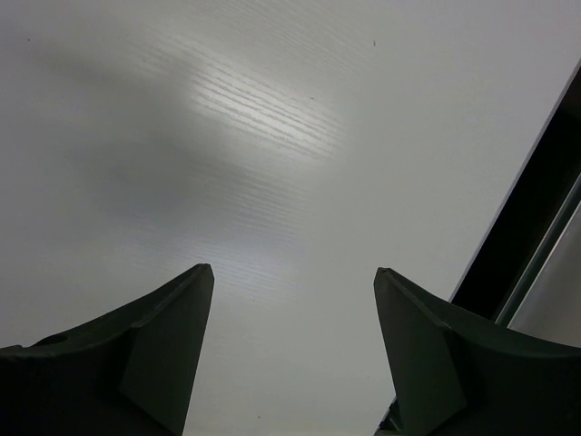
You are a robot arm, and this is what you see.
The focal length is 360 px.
Tell which is farther away: the point at (x=234, y=364) or the point at (x=287, y=88). The point at (x=234, y=364) is farther.
Tell which is farther away: the point at (x=354, y=342) or the point at (x=156, y=149). The point at (x=354, y=342) is farther.
Tell which is farther away: the point at (x=47, y=262) or the point at (x=342, y=283). The point at (x=342, y=283) is farther.
What is the distance between the camera and the point at (x=513, y=42)? Estimated at 307 millimetres.
